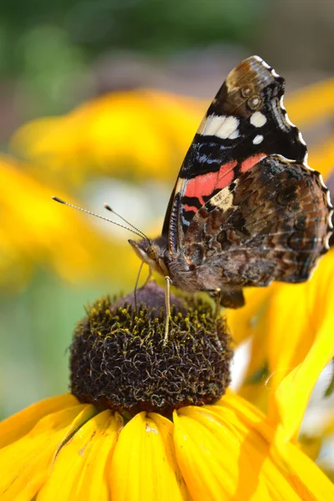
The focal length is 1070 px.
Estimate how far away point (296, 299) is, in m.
0.151
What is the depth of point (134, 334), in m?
0.130
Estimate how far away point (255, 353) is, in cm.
15.0
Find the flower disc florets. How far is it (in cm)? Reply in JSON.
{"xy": [145, 357], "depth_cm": 12.8}
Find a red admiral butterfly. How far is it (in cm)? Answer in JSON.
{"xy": [244, 196], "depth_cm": 13.9}
